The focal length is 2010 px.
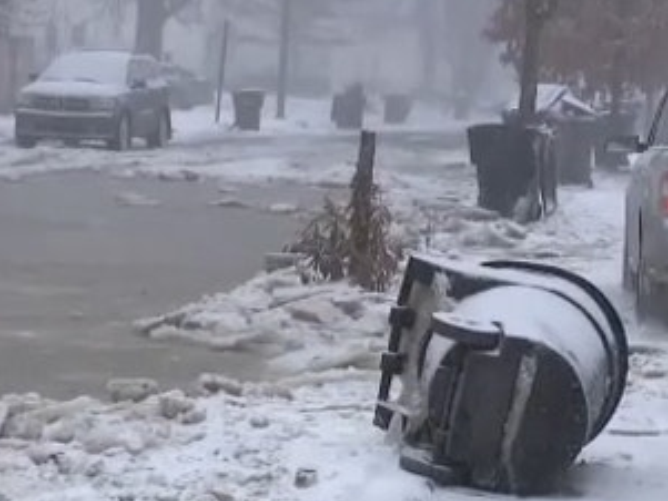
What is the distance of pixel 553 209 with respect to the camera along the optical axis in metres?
22.6

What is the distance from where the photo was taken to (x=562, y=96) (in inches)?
1182

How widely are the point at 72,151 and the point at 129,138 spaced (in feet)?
7.92

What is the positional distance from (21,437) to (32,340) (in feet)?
11.9

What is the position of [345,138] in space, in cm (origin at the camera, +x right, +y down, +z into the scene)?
(26, -257, 4609)

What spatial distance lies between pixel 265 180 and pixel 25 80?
1098 inches

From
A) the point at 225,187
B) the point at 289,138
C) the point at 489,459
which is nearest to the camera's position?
the point at 489,459

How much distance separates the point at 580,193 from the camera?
26.5 meters

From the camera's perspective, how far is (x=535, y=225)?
827 inches

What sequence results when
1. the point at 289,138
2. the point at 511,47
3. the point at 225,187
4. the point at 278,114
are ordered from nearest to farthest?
the point at 225,187
the point at 511,47
the point at 289,138
the point at 278,114

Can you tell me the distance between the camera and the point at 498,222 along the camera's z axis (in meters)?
20.1

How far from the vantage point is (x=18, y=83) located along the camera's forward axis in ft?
178

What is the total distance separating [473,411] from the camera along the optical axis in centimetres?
755

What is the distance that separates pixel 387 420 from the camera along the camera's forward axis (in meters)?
8.29

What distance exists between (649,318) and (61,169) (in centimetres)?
1743

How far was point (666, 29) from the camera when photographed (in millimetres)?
31290

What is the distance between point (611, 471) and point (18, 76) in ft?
155

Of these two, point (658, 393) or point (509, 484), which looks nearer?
point (509, 484)

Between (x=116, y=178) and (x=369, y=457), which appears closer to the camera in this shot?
(x=369, y=457)

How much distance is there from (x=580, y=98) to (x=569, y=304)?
86.6 feet

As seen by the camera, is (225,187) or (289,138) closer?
(225,187)

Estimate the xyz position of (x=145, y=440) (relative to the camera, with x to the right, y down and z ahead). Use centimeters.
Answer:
(-76, 77, 813)

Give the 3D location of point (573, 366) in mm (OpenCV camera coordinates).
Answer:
(897, 436, 7488)
